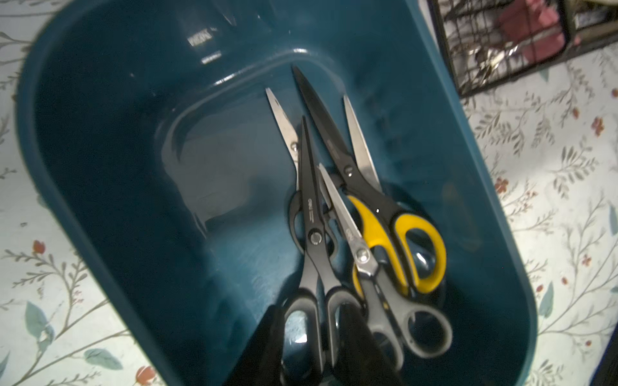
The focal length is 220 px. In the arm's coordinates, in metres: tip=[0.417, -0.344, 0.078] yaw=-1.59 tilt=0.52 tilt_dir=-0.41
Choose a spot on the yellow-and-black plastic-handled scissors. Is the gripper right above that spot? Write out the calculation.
Yellow-and-black plastic-handled scissors: at (389, 221)
Spot straight below the gripper: (291, 271)
Gap right in the picture ≈ 0.057 m
Gap up in the picture ≈ 0.033 m
Picture right, in the arm's axes = (cos(yaw), sin(yaw)) = (cos(-1.59), sin(-1.59)) = (-0.019, -1.000)
Picture up, in the arm's axes = (-sin(yaw), cos(yaw)) = (1.000, -0.019)
Move = gap right * picture right + gap up * picture up = 0.057 * (-0.019, -1.000) + 0.033 * (1.000, -0.019) = (0.032, -0.058) m
New position = tip + move = (0.417, -0.344) + (0.032, -0.058) = (0.449, -0.402) m
Distance to move = sqrt(0.032^2 + (-0.058)^2) = 0.066 m
Lined up (within 0.02 m)? 0.066 >= 0.02, so no
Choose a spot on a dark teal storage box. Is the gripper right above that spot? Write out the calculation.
Dark teal storage box: at (157, 157)
Spot straight below the gripper: (291, 271)
Gap right in the picture ≈ -0.081 m
Gap up in the picture ≈ 0.071 m
Picture right, in the arm's axes = (cos(yaw), sin(yaw)) = (cos(-1.59), sin(-1.59)) = (-0.019, -1.000)
Picture up, in the arm's axes = (-sin(yaw), cos(yaw)) = (1.000, -0.019)
Move = gap right * picture right + gap up * picture up = -0.081 * (-0.019, -1.000) + 0.071 * (1.000, -0.019) = (0.073, 0.080) m
New position = tip + move = (0.417, -0.344) + (0.073, 0.080) = (0.490, -0.264) m
Distance to move = sqrt(0.073^2 + 0.080^2) = 0.108 m
Lined up (within 0.02 m)? 0.108 >= 0.02, so no
